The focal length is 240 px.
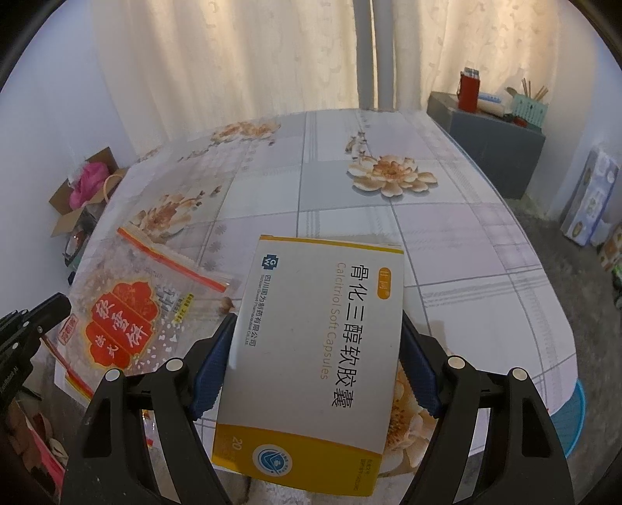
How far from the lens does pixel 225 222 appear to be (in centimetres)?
24.6

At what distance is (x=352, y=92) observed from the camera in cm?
85.7

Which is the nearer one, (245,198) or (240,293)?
(240,293)

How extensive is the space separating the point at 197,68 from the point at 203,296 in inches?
43.98

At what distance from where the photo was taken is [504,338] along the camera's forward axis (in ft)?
0.44

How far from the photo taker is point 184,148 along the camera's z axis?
42.5cm

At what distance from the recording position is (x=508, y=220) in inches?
8.24

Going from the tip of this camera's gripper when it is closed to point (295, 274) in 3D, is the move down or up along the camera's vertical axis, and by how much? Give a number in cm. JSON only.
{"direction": "up", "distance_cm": 2.8}

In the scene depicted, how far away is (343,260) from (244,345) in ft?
0.17

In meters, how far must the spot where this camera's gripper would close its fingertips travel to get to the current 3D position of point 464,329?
0.11

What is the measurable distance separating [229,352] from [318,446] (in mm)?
48

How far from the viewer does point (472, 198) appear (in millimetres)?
237

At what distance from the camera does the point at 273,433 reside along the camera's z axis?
0.209 feet

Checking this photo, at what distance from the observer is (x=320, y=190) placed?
0.866 feet

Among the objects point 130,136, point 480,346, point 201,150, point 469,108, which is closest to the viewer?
point 480,346

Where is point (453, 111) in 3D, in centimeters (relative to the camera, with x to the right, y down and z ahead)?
(50.0, -53.1, 66.2)

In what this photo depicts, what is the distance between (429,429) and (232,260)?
0.682 feet

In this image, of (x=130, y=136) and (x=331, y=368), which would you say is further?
(x=130, y=136)

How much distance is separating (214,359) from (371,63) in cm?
106.7

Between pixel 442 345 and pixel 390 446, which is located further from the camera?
pixel 442 345

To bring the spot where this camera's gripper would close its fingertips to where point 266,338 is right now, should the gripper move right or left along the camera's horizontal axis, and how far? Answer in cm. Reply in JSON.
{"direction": "left", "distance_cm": 2.1}

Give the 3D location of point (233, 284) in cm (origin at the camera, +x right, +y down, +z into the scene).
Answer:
(-7.2, 2.6, 19.4)

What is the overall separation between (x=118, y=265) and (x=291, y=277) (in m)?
0.27

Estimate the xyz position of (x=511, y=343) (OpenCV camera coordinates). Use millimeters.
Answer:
(148, 68, 129)

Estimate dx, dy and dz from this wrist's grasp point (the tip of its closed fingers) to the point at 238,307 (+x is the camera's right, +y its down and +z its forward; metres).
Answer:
(-0.064, 0.005, 0.050)

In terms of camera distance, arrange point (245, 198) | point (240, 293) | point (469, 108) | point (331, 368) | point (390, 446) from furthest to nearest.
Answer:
point (469, 108)
point (245, 198)
point (240, 293)
point (390, 446)
point (331, 368)

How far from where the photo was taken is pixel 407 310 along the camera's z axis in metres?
0.16
